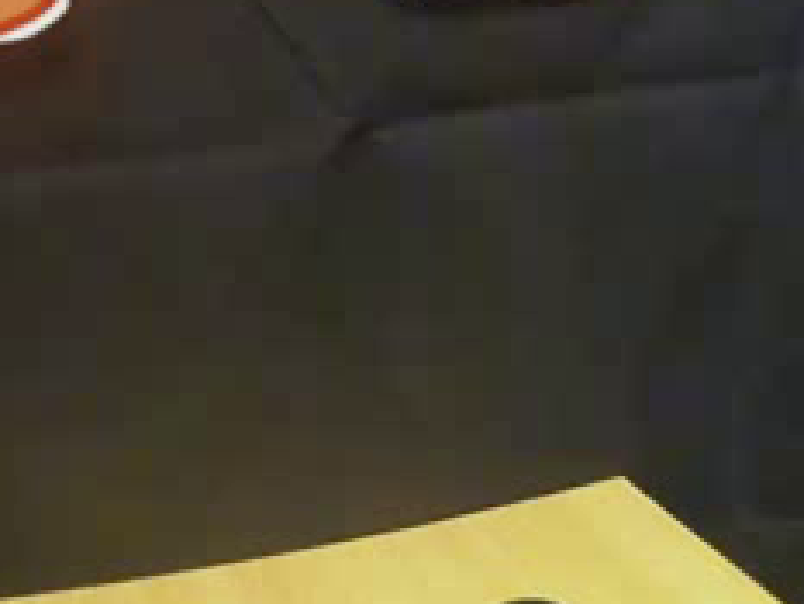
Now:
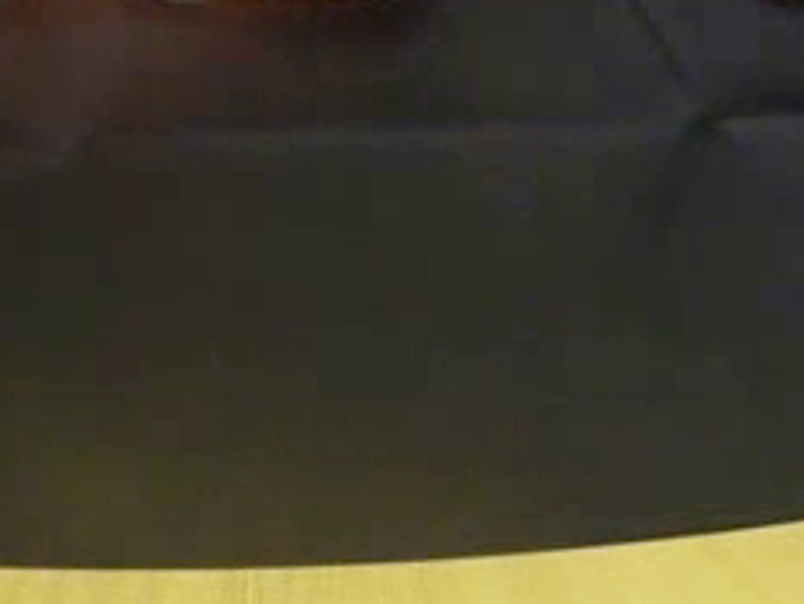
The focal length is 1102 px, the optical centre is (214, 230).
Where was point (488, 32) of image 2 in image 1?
[137, 66]
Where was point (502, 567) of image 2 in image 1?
[234, 574]
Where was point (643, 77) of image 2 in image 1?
[286, 95]
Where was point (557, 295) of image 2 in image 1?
[230, 311]
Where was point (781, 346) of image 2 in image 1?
[466, 337]
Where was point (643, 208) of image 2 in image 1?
[303, 220]
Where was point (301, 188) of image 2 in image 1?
out of view
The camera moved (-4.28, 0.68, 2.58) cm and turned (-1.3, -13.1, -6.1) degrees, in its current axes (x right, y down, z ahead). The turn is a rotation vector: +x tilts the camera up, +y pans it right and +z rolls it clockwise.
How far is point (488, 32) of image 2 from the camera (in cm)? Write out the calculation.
In image 1: (137, 66)
Lens distortion: too large to triangulate
Depth by eye ~ 54.1 cm
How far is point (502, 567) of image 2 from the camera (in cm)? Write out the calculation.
In image 1: (234, 574)
Lens distortion: too large to triangulate
Depth by eye ~ 66.2 cm
